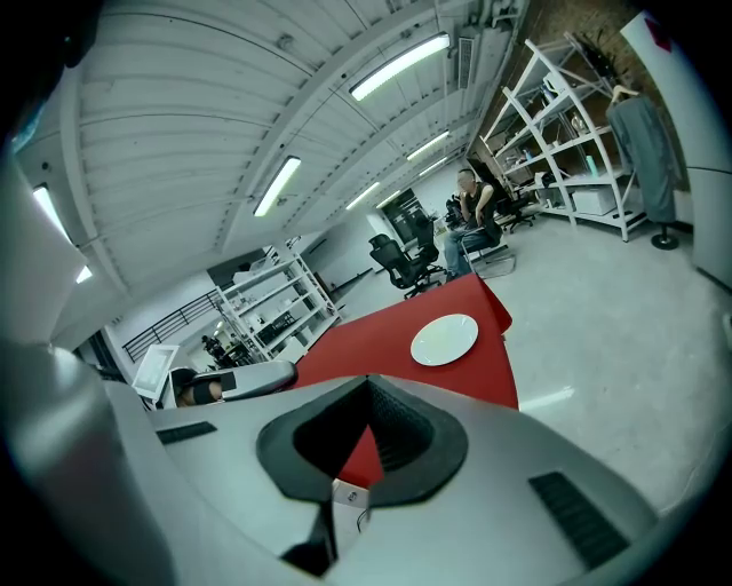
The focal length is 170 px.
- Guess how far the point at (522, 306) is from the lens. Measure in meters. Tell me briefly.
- Roughly 1.06 m.
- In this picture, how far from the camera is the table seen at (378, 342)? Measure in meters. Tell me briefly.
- I'd say 0.46 m.
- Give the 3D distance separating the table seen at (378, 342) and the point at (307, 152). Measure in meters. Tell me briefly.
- About 2.65 m, straight-line.
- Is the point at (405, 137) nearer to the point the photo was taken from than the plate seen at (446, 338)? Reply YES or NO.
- NO
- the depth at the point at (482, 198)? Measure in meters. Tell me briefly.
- The camera is 1.26 m from the point at (482, 198).
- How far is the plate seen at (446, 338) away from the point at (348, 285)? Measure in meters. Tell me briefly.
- They're about 4.55 m apart.
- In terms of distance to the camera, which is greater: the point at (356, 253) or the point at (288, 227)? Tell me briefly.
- The point at (356, 253) is the more distant one.
